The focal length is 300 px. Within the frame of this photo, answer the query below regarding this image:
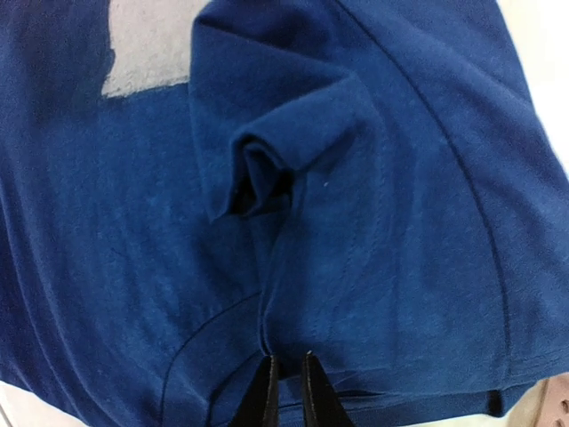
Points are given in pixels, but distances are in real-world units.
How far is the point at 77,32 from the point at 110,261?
0.118 meters

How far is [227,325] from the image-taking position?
0.365ft

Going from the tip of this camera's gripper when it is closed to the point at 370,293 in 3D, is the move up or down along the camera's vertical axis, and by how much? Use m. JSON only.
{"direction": "up", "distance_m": 0.024}

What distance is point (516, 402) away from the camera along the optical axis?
0.326ft

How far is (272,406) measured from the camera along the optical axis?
0.223ft

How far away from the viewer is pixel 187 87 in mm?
110

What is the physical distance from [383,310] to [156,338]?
0.093 m

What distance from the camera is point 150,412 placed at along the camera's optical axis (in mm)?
112

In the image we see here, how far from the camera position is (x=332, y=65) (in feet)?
0.339

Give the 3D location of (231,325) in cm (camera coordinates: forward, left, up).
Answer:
(11.1, 2.1, -4.4)

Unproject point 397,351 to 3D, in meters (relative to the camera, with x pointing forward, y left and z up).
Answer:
(0.105, -0.044, -0.054)

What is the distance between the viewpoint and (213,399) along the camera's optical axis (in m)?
0.112

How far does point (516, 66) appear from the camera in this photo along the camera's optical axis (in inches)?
4.12

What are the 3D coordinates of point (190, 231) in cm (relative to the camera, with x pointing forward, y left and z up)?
(11.2, 3.6, -0.7)

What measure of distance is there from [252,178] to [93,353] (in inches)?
4.42

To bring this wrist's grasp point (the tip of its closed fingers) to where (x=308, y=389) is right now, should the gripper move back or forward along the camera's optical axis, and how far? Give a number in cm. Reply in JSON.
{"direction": "back", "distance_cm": 2.2}

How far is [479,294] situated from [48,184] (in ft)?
0.637

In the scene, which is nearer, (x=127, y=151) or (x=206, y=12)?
(x=206, y=12)

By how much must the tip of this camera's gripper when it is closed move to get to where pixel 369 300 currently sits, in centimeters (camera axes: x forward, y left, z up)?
(1.0, -2.9, 2.1)

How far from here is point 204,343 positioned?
0.111 metres

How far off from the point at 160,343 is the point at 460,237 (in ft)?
0.421

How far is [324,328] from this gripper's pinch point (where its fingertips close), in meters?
0.019

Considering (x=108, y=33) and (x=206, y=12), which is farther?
(x=108, y=33)

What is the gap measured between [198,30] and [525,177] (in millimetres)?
134
